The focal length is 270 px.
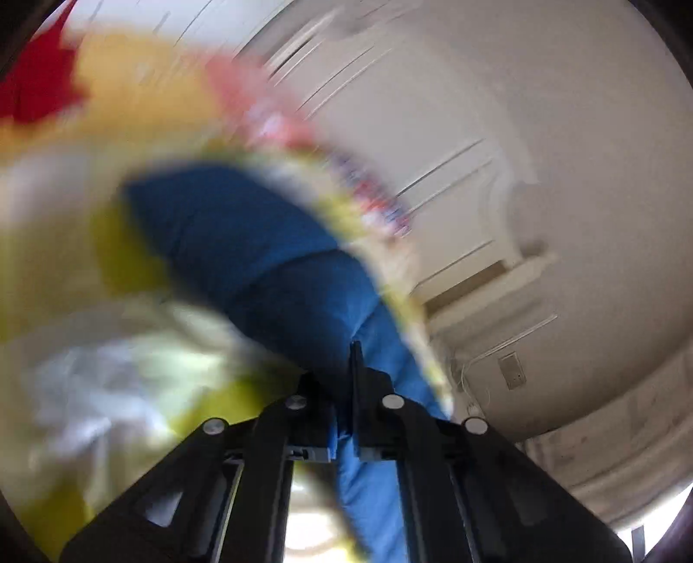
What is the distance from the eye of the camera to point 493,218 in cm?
81.0

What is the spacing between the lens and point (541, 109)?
0.645 m

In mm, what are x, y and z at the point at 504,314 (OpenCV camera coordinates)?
(596, 111, 876)

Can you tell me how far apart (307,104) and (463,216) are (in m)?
0.798

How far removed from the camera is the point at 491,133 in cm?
73.4

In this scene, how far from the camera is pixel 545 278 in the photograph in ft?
2.579

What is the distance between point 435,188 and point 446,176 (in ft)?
0.196

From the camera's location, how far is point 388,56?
0.783 metres

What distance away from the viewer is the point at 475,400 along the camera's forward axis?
0.880 meters

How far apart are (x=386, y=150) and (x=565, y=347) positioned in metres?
1.052

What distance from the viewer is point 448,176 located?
0.837 meters

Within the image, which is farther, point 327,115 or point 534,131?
point 327,115

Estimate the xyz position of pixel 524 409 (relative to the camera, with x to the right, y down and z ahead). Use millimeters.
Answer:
(796, 553, 899)

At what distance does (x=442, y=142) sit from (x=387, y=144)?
0.201 metres

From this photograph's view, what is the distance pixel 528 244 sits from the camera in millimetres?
787

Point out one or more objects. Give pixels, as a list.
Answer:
- blue sleeve [260, 243]
